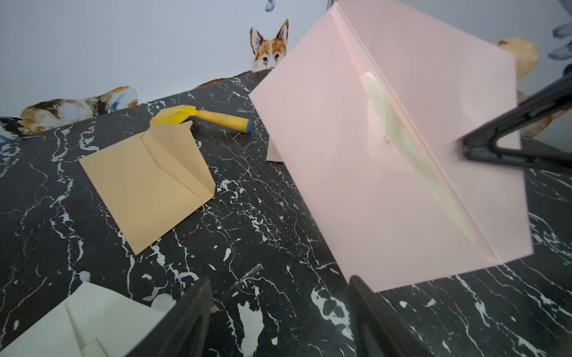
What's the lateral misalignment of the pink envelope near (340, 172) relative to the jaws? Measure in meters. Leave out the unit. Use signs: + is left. -0.049
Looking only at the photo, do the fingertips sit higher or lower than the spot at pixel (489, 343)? higher
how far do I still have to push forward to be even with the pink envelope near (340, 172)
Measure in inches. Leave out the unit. 3.3
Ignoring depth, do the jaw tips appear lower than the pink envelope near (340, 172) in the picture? yes
